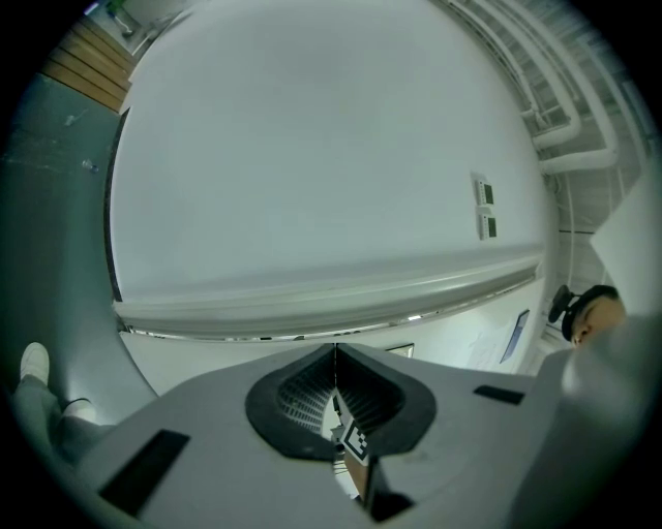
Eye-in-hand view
Q: Could you tell me how far apart the spot at pixel column 400, row 167 and the spot at pixel column 283, row 162 really are?
A: 286 millimeters
Q: Could you tell me how far apart the spot at pixel column 336, row 216 and the spot at pixel column 242, row 333 really are?
A: 354 millimeters
Q: Could you tell me how far apart the spot at pixel column 455, row 285 and the spot at pixel column 282, row 209 really are?
A: 507 millimeters
Q: Quick one: depth of the spot at pixel column 283, row 162?
A: 312 millimeters
Q: How far does the spot at pixel column 336, row 216 lie from the point of view of this shot?
A: 342 millimeters
Q: What's the range from the camera to the spot at pixel column 400, row 167?
A: 340 millimeters
